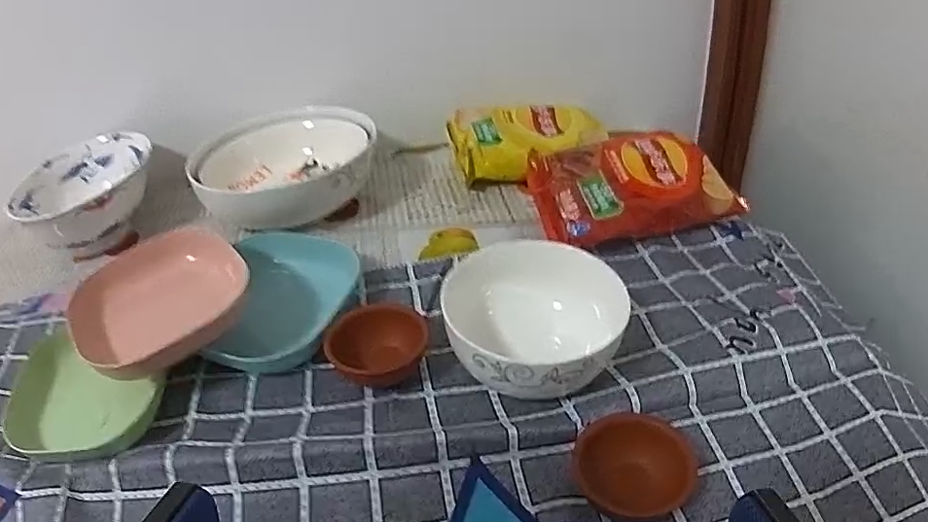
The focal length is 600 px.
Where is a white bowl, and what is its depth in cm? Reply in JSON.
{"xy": [534, 319], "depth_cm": 42.7}
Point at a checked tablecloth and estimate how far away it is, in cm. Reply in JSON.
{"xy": [803, 414], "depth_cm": 37.0}
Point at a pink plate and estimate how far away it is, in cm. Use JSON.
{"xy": [159, 300], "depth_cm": 43.2}
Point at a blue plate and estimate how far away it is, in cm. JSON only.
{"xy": [291, 298], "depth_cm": 47.6}
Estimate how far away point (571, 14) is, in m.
0.633
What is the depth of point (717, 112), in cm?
70.8
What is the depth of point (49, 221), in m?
0.468
